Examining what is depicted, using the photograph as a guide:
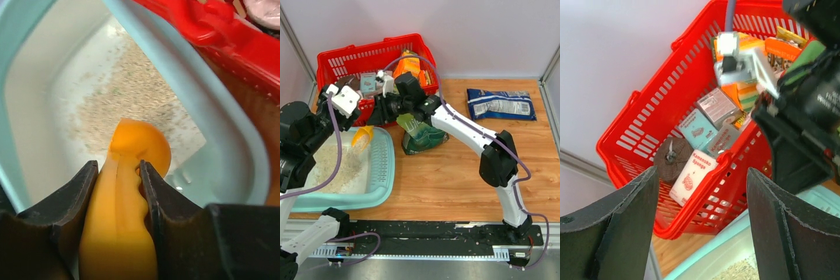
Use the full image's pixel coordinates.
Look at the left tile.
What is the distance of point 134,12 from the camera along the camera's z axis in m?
0.267

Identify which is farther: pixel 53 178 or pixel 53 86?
pixel 53 86

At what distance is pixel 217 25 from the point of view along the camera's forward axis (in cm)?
10.9

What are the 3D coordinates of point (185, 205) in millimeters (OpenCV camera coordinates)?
(15, 22, 86)

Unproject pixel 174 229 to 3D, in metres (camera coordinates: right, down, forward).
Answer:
(0.009, 0.023, 0.064)

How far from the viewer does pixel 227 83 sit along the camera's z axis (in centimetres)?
35.2

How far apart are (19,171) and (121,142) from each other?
0.296 meters

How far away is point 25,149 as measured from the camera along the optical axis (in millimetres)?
440

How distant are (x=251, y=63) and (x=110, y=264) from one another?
9.5 centimetres

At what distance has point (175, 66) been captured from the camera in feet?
0.819

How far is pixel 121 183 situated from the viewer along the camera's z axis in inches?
4.39

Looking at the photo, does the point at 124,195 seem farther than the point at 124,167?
No

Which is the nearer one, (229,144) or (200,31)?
(200,31)

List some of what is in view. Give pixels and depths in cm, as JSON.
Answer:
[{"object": "scoop", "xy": [129, 169], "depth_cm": 13.0}, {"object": "litter", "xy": [135, 99], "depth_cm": 42.3}]

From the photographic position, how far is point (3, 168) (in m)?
0.356

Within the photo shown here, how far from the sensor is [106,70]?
18.52 inches

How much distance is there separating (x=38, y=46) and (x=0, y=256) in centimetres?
52.6

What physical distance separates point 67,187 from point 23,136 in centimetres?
40.5
